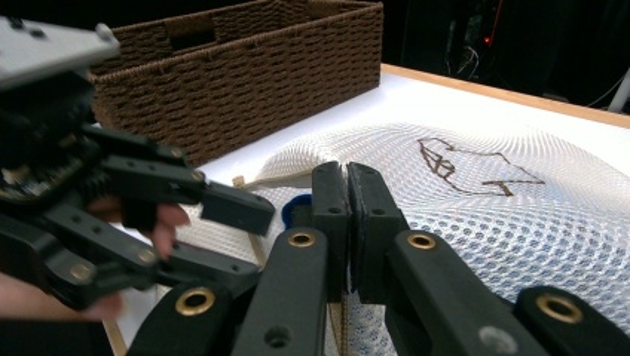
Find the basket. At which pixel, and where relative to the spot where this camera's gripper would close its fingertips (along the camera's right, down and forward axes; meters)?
[245,82], offset (-0.086, -0.114, 0.252)

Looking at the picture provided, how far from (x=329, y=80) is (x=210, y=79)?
171 millimetres

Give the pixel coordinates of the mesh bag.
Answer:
[477, 215]

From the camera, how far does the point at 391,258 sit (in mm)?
72

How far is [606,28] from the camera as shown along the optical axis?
138.1cm

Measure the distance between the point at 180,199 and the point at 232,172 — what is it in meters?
0.186

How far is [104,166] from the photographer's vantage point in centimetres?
15.9

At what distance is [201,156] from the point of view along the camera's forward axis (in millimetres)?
365

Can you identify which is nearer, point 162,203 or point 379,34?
point 162,203

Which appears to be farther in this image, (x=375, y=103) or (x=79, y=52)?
(x=375, y=103)

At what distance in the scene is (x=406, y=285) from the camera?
0.211ft

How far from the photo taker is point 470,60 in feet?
5.717

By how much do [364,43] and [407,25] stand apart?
1113mm

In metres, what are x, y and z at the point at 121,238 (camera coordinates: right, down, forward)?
(-0.081, 0.025, 0.134)

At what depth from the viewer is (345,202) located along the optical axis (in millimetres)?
91

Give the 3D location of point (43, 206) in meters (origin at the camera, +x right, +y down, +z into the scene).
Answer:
(-0.111, 0.012, 0.131)

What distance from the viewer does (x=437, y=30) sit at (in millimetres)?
1467

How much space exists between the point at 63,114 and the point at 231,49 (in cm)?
23.7

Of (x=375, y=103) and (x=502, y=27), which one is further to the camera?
(x=502, y=27)
